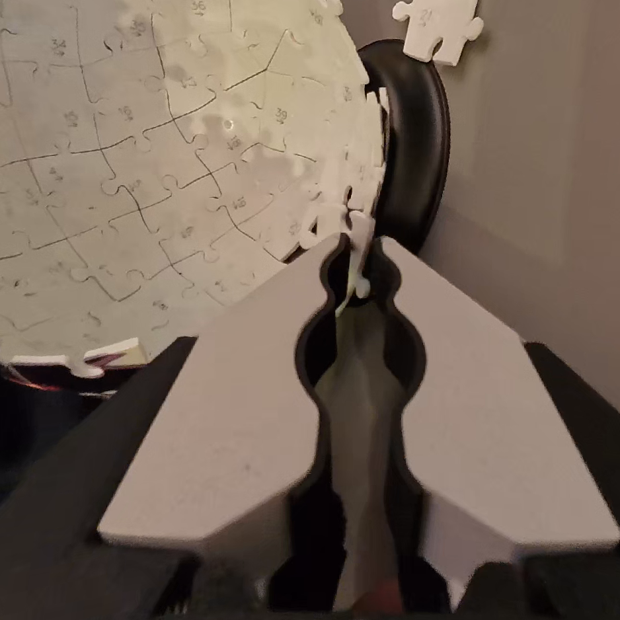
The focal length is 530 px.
camera-to-surface at (546, 284) distance = 5 inches
distance camera to the surface at (115, 73) = 7 inches
sensor-to-surface at (147, 457) distance = 3 inches
which nearer the surface at (255, 190) or the surface at (76, 420) = the surface at (255, 190)
depth at the surface at (133, 379) = 4 inches
